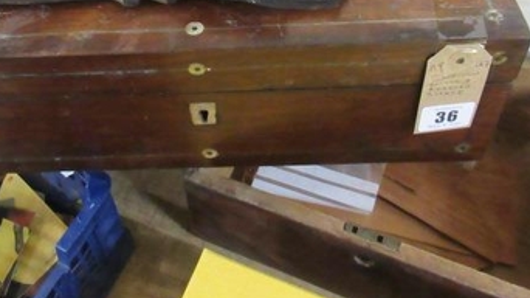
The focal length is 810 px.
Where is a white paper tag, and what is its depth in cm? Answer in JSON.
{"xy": [453, 87], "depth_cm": 54.1}
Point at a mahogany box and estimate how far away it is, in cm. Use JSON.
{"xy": [200, 73], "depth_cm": 53.2}
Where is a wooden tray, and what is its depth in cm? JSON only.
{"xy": [425, 275], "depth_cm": 61.2}
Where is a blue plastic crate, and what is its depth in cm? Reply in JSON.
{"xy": [78, 253], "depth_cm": 66.5}
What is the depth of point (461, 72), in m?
0.530
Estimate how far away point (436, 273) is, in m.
0.604
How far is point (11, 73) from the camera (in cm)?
53.0
